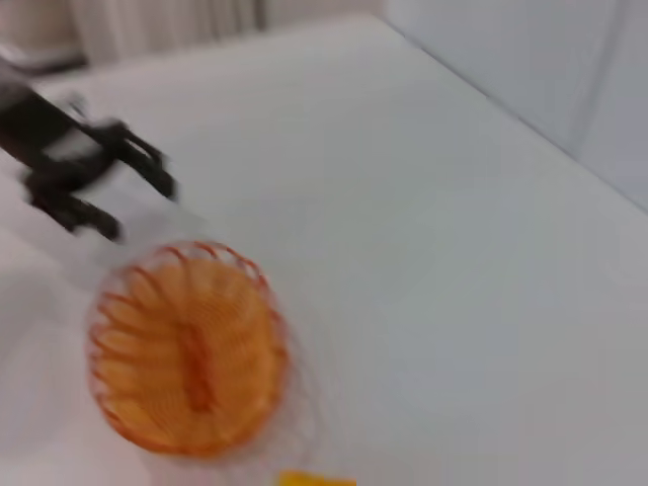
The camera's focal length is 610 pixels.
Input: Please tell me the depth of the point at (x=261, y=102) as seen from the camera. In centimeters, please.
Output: About 71.9 cm.
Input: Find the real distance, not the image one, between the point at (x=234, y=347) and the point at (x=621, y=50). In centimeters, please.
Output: I'd say 40.6 cm.
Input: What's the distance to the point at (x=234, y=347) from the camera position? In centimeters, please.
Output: About 44.9 cm.
